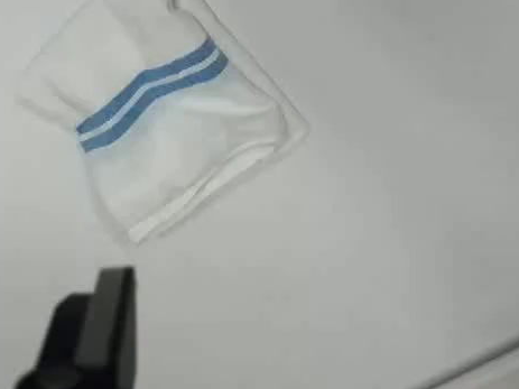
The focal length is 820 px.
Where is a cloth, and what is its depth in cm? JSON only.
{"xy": [144, 79], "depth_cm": 59.4}
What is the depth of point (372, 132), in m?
0.597
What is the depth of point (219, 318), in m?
0.700
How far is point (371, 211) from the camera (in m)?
0.631
